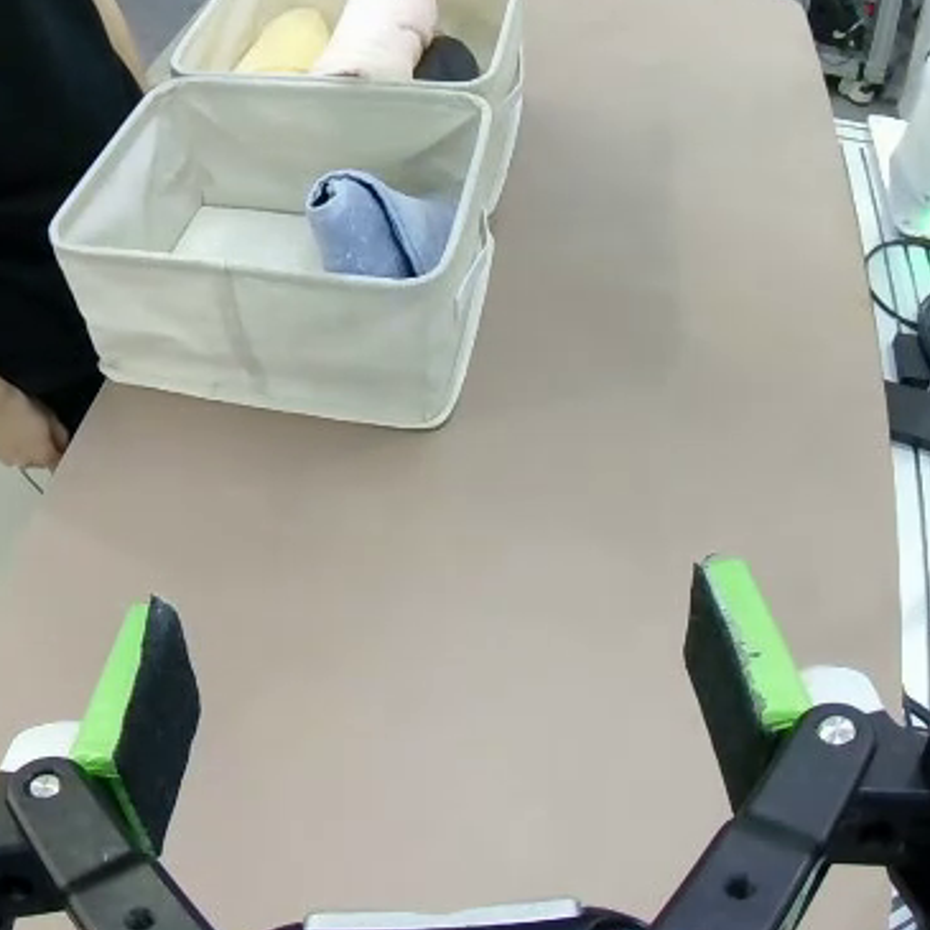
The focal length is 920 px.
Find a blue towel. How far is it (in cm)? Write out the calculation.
Pixel: (375, 230)
Edges: (376, 276), (384, 185)
Size in the image = √((384 - 376)² + (276 - 185)²) = 91 px
Actual size ≈ 5.7 cm
Depth = focal length · actual size / size in the image = 920 · 5.7 / 91 = 57.6 cm
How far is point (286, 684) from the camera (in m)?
0.529
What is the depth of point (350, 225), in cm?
54.8
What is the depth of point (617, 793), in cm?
46.0
